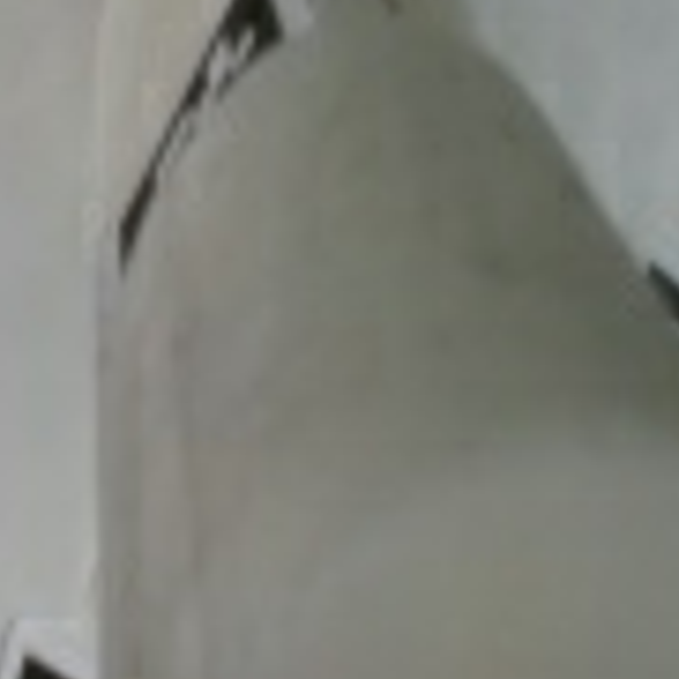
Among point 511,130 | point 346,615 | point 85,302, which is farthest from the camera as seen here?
point 85,302

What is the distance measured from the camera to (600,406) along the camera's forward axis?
0.055 meters

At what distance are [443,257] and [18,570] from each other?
10.4 cm

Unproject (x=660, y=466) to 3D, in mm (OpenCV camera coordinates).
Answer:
(15, 3, 55)

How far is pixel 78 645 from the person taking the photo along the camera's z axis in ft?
0.519

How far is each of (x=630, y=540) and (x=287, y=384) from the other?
0.059 feet

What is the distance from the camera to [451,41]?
87 millimetres

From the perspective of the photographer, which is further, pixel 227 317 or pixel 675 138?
pixel 675 138

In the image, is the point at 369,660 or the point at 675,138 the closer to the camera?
the point at 369,660

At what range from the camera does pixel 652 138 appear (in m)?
0.157

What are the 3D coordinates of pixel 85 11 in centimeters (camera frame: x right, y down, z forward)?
(-3.0, -2.2, 13.9)

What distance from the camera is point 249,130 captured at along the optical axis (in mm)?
81

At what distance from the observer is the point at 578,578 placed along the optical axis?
0.055 metres

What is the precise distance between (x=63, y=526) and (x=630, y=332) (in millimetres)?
106

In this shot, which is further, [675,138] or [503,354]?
[675,138]

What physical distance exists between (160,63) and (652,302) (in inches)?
2.57

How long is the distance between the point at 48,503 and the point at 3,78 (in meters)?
0.033

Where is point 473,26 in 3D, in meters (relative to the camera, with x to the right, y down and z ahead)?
(0.017, -0.022, 0.148)

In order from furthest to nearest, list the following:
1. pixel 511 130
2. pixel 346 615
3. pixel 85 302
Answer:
pixel 85 302 > pixel 511 130 > pixel 346 615

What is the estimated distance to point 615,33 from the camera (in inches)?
5.99

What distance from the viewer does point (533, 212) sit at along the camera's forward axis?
70 millimetres

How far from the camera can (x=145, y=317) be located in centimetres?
8.1
